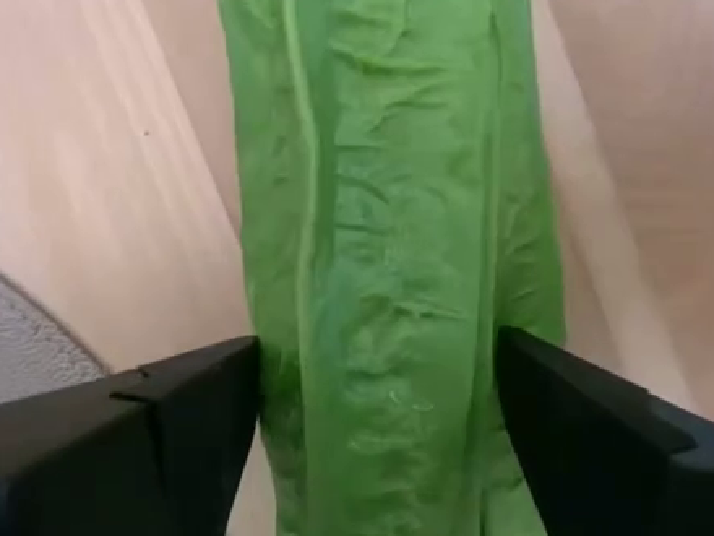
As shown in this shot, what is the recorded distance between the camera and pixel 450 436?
9.5 centimetres

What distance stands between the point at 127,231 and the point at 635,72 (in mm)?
128

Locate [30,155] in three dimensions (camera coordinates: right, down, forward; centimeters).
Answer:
(-7.9, -2.7, 12.1)

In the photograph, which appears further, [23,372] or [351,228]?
[23,372]

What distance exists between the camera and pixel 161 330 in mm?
126

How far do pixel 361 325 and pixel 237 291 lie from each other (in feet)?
0.15

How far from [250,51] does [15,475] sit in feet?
0.27

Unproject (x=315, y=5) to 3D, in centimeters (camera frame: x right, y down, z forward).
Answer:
(-0.7, -4.4, 8.8)

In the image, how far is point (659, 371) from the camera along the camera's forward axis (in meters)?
0.13

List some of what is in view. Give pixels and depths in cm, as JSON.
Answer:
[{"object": "green vegetable", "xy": [396, 272], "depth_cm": 9.1}]

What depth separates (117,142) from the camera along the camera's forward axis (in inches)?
4.81

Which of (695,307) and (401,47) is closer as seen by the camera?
(401,47)

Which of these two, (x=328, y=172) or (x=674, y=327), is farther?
(x=674, y=327)

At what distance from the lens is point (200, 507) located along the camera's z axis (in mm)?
74

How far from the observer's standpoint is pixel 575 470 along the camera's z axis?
0.08 meters

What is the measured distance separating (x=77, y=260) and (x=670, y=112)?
5.84 inches

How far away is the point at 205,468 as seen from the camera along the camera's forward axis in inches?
2.99

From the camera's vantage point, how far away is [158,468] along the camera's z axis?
62mm
